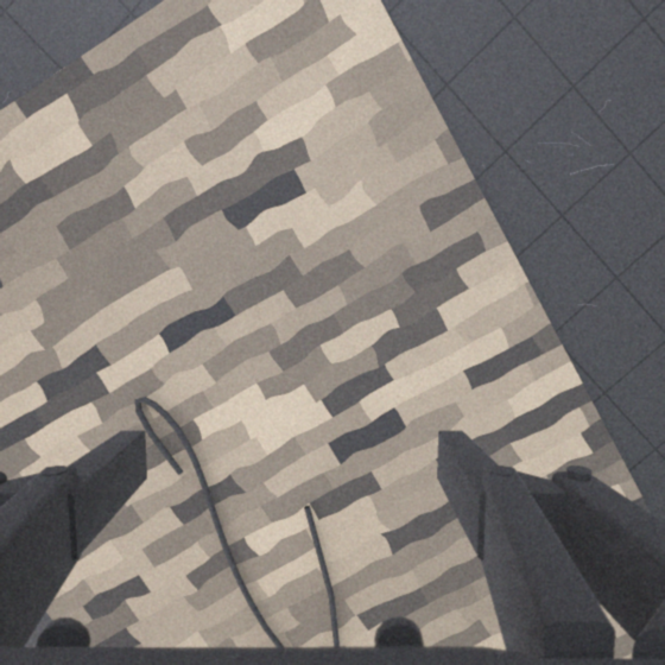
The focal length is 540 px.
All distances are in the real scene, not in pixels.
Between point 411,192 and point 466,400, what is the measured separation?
94mm

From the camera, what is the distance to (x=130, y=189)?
0.740 feet

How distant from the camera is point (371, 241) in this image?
22.8cm

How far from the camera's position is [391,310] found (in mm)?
232

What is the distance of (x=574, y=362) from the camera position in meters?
0.236

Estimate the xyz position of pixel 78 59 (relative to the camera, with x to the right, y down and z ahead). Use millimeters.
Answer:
(-103, -111, 217)

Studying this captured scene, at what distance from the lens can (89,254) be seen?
0.756 feet

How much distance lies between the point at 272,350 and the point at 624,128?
0.568 feet

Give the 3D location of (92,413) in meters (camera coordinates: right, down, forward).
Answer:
(-0.109, 0.037, 0.242)

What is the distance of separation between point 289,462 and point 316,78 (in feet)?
0.541

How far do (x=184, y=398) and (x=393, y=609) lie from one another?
5.57 inches

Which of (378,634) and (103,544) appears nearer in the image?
(378,634)

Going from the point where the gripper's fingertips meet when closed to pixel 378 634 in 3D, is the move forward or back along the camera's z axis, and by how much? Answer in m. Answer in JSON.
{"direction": "back", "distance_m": 0.086}

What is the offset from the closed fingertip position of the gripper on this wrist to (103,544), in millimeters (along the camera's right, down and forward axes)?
(-97, 68, 113)

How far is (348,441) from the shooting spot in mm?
243

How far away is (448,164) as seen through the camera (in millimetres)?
222

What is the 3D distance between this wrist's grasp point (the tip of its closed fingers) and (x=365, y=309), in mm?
104

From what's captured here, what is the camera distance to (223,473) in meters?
0.246

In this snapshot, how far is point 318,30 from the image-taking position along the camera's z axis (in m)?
0.214

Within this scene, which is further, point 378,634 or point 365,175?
point 365,175

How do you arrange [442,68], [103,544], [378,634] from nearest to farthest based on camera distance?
1. [378,634]
2. [442,68]
3. [103,544]

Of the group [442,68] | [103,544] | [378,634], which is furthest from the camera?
[103,544]

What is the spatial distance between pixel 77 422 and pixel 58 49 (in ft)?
0.519

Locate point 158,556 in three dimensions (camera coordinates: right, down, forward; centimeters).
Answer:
(-8.2, 10.6, 25.4)

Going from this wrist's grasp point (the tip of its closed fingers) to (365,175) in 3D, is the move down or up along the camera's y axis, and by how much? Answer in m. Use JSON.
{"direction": "up", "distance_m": 0.098}

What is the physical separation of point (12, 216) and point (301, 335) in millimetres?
133
